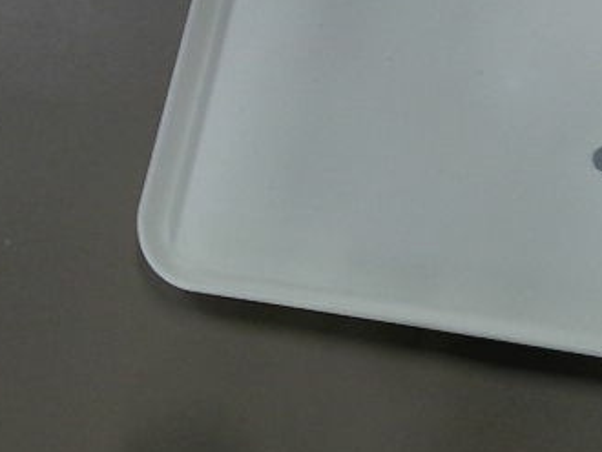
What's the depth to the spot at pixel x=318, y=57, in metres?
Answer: 0.383 metres
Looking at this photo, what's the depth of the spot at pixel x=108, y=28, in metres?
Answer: 0.427 metres
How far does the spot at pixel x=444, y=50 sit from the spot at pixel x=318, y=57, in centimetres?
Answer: 5.8 centimetres
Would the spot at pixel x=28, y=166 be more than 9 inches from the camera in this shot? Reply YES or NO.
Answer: YES
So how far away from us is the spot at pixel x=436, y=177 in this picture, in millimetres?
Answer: 349 millimetres
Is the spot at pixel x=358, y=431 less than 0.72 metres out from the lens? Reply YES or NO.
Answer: YES
